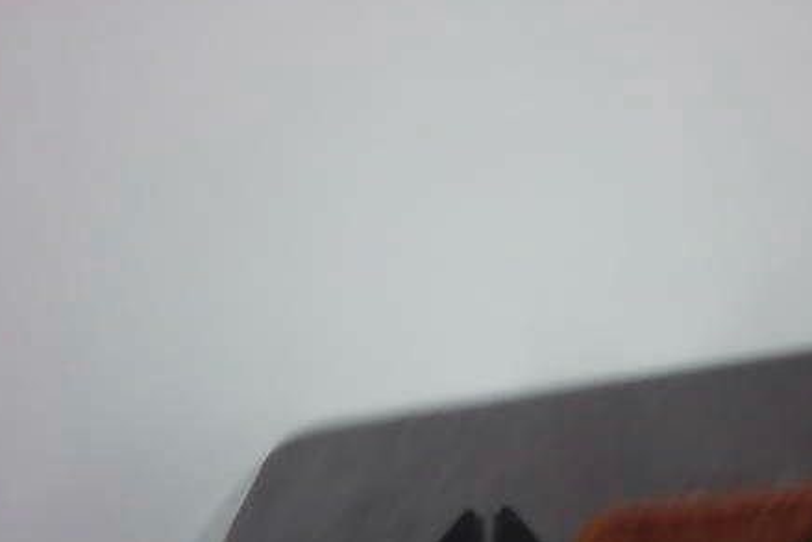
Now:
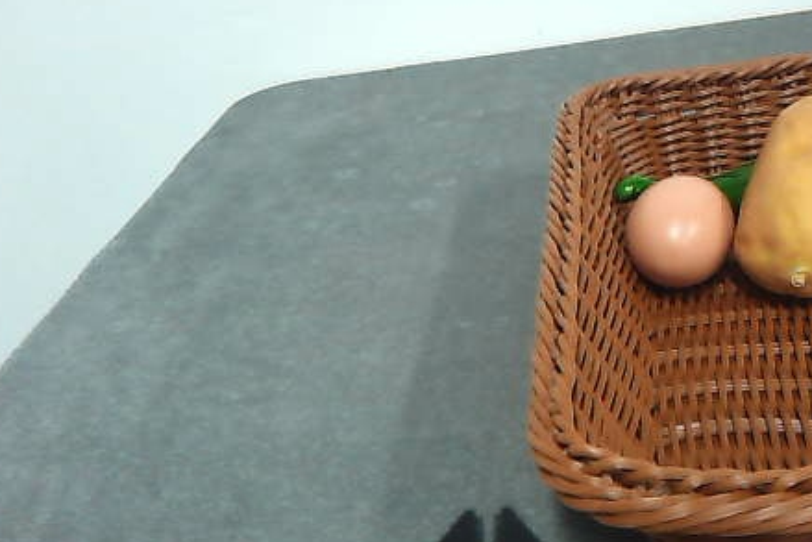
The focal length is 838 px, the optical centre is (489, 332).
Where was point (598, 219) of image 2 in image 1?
out of view
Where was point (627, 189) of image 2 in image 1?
out of view
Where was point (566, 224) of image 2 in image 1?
out of view
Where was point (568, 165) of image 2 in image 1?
out of view
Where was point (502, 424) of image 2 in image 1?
out of view
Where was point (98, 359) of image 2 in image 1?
out of view
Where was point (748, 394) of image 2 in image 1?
out of view
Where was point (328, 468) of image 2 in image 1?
out of view
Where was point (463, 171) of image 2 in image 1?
out of view
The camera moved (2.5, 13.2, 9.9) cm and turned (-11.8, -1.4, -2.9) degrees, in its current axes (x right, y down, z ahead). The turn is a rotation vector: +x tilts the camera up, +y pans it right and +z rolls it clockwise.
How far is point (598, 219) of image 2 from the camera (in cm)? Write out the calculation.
In image 1: out of view, so can't triangulate
Depth by eye ≈ 33.2 cm
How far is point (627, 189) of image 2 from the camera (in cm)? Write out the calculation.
In image 1: out of view, so can't triangulate
Depth by eye ≈ 36.5 cm
